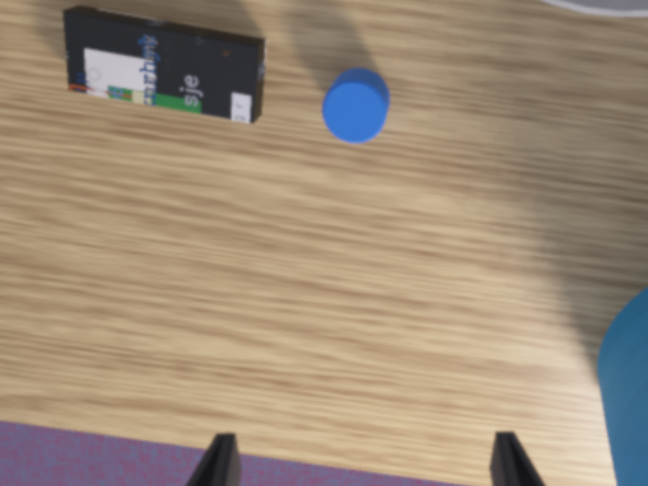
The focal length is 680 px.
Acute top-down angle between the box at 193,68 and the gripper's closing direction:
8°
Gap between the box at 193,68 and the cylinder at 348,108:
3 cm
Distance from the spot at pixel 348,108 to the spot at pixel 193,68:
7 cm
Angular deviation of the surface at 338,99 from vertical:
89°
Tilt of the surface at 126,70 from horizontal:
0°
